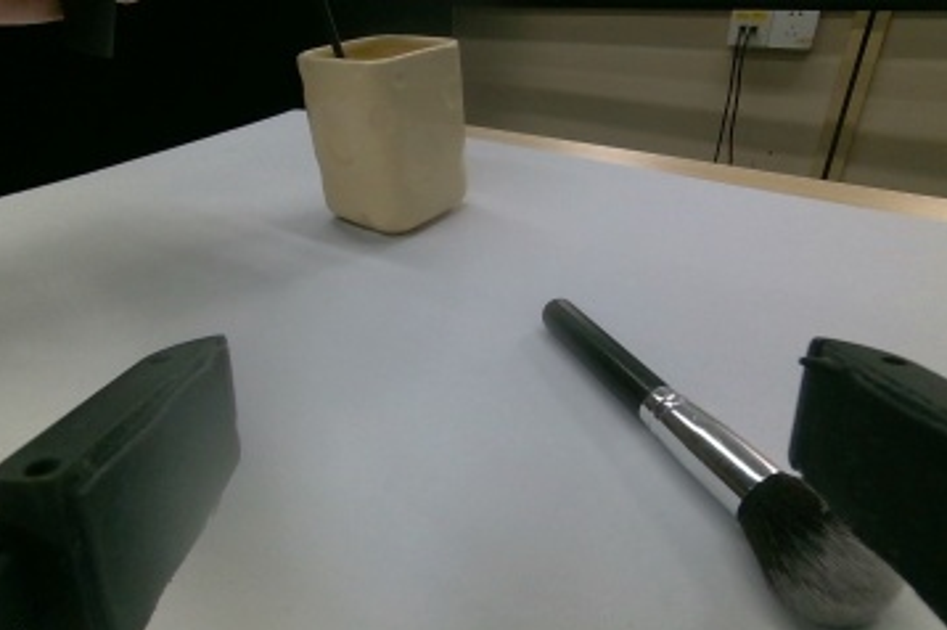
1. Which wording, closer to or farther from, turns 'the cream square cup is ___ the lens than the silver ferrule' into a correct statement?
Farther from
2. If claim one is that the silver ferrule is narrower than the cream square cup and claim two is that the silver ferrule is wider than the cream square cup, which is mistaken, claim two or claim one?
Claim two
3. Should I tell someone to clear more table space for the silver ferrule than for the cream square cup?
No
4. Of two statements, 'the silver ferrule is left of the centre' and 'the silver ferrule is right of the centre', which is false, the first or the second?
The first
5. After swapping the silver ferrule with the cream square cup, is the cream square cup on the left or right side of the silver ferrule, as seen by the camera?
Right
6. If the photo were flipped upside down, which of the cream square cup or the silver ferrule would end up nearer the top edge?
The silver ferrule
